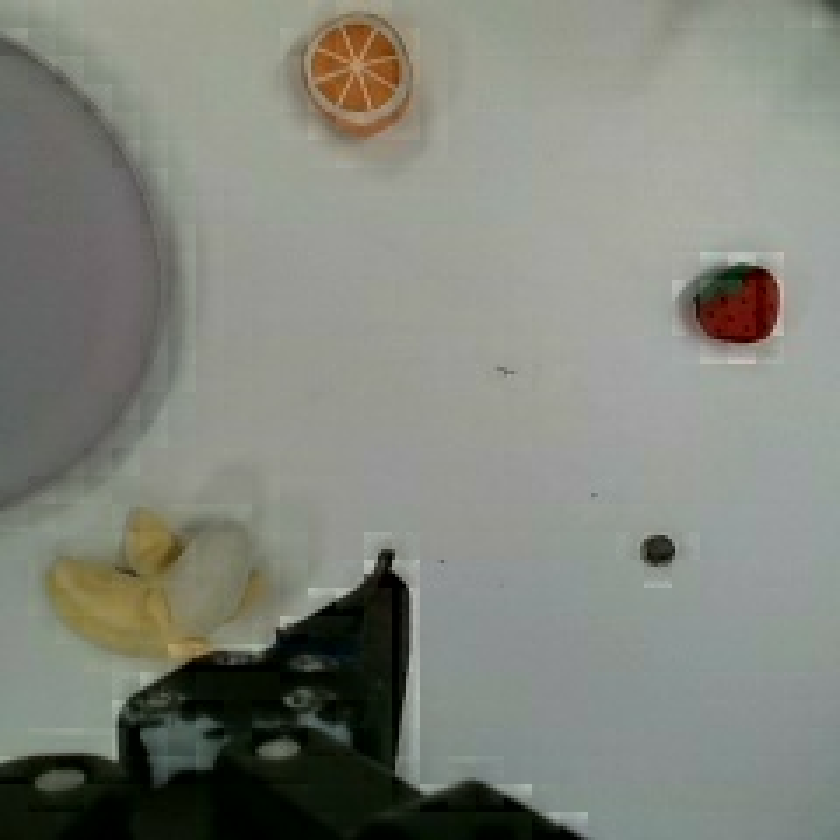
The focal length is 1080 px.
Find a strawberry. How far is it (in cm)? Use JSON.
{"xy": [740, 302], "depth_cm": 50.8}
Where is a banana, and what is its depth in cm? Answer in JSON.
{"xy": [152, 586], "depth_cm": 49.5}
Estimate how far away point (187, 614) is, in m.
0.49
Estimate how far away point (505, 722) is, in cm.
53.1
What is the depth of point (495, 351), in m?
0.53
